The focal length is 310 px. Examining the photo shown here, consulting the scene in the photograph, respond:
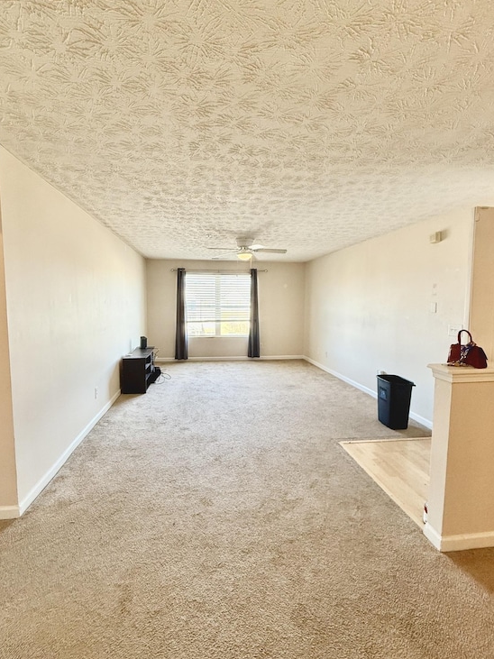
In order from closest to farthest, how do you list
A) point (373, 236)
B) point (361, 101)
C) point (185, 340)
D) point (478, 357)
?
point (361, 101)
point (478, 357)
point (373, 236)
point (185, 340)

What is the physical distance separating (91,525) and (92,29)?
252cm

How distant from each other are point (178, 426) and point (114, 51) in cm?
322

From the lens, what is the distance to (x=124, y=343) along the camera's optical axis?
488 centimetres

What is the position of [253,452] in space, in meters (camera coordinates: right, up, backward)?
(0.06, -1.16, -2.93)

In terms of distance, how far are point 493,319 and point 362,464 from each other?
1605mm

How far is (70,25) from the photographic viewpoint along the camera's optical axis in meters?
1.00

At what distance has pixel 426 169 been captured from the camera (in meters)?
2.25

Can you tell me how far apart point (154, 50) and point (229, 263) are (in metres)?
5.93

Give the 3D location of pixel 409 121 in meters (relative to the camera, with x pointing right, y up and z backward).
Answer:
(0.85, 1.10, -1.62)

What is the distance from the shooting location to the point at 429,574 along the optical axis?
5.49 ft

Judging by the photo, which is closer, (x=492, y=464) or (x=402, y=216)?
(x=492, y=464)

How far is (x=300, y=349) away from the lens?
7634mm

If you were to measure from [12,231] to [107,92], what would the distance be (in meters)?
1.18

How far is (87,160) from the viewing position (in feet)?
6.76

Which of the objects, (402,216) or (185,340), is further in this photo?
(185,340)

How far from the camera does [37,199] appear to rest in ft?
7.43

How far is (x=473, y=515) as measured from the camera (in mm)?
1867

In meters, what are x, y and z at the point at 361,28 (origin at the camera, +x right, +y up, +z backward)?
(0.39, 1.04, -1.05)

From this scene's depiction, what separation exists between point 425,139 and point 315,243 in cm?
335

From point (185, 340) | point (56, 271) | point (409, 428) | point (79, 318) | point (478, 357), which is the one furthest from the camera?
point (185, 340)

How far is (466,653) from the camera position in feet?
4.26

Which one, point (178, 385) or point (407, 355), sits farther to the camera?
point (178, 385)
